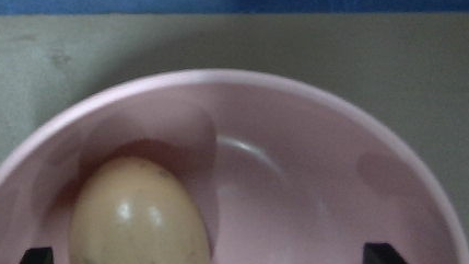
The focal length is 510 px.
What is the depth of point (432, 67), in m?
0.17
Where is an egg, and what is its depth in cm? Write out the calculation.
Position in the image: (138, 238)
Edge pixels: (69, 247), (208, 247)
Size in pixels = 208 − 69 = 139 px
Physical size ≈ 4.1 cm
Depth = focal length × physical size ÷ size in pixels = 510 × 4.1 ÷ 139 = 15.0 cm
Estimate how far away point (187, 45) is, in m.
0.17
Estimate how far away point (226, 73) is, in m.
0.12
